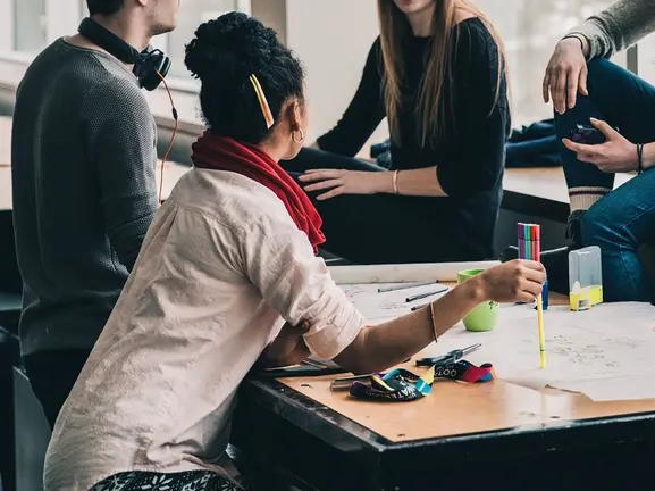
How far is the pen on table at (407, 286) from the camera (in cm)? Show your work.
Edges: (377, 290), (438, 281)
True span ≈ 12.8 cm
Apparent span = √((438 - 377)² + (290 - 281)²) = 62 px
Focal length ≈ 2280 px
Depth = focal length × true span / apparent span = 2280 × 12.8 / 62 = 470.7 cm
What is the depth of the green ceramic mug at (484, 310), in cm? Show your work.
Edges: (475, 268), (483, 332)
True span ≈ 12.0 cm
Apparent span = √((483 - 475)² + (332 - 268)²) = 64 px
Depth = focal length × true span / apparent span = 2280 × 12.0 / 64 = 427.5 cm
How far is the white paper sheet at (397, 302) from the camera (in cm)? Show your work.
Edges: (343, 289), (449, 287)
True span ≈ 21.4 cm
Apparent span = √((449 - 343)² + (289 - 287)²) = 106 px
Depth = focal length × true span / apparent span = 2280 × 21.4 / 106 = 460.3 cm
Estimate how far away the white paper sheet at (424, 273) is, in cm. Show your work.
Edges: (327, 268), (501, 262)
True span ≈ 36.6 cm
Apparent span = √((501 - 327)² + (268 - 262)²) = 174 px
Depth = focal length × true span / apparent span = 2280 × 36.6 / 174 = 479.6 cm
